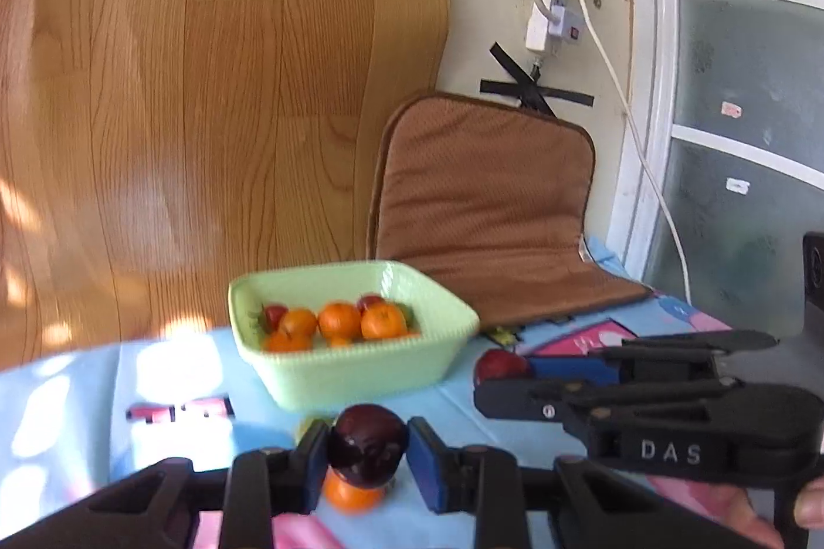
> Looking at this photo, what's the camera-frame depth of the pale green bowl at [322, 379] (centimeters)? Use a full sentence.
The pale green bowl at [322, 379] has a depth from the camera of 27.6 cm.
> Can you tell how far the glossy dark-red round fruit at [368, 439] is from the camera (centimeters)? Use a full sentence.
The glossy dark-red round fruit at [368, 439] appears at a camera distance of 14.1 cm.
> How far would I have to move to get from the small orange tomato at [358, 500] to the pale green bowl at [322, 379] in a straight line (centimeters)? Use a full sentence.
The direct distance between the small orange tomato at [358, 500] and the pale green bowl at [322, 379] works out to 8.8 cm.
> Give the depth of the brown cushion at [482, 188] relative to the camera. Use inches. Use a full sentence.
The camera sees the brown cushion at [482, 188] at a depth of 19.9 in.
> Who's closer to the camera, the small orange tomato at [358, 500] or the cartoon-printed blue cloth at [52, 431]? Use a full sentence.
Checking the small orange tomato at [358, 500] against the cartoon-printed blue cloth at [52, 431], the one with less depth is the small orange tomato.
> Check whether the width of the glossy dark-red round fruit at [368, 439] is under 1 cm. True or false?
False
